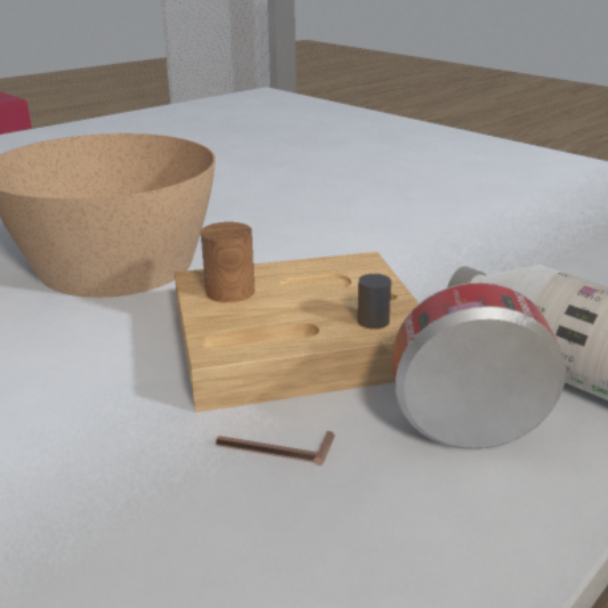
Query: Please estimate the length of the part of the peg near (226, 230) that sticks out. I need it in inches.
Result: About 1.7 inches.
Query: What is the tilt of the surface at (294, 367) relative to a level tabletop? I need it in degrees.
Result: About 90 deg.
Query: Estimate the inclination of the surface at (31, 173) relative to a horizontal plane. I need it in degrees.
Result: About 76 deg.
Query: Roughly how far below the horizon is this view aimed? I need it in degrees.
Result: About 28 deg.
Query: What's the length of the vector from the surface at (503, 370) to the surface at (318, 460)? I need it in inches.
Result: About 4.1 inches.
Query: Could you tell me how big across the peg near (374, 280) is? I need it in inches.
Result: About 0.8 inches.
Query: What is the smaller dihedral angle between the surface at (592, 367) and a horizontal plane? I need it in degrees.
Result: About 89 deg.
